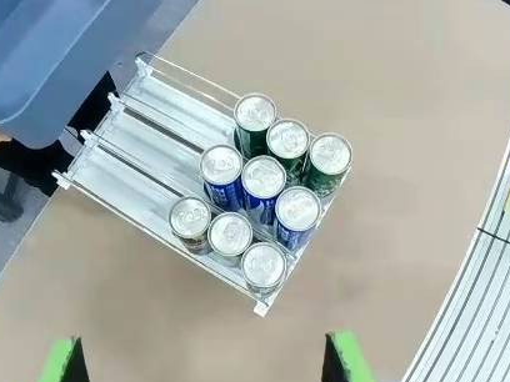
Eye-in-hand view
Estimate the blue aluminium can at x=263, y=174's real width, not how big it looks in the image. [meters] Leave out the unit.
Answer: 0.043
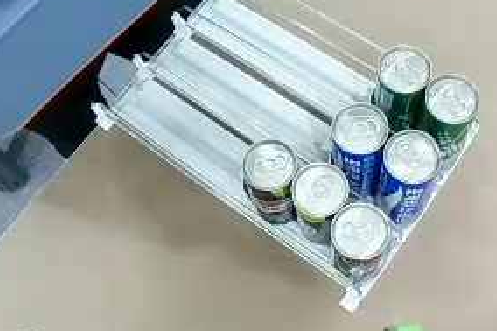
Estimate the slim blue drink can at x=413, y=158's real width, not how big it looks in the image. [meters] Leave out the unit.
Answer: 0.047
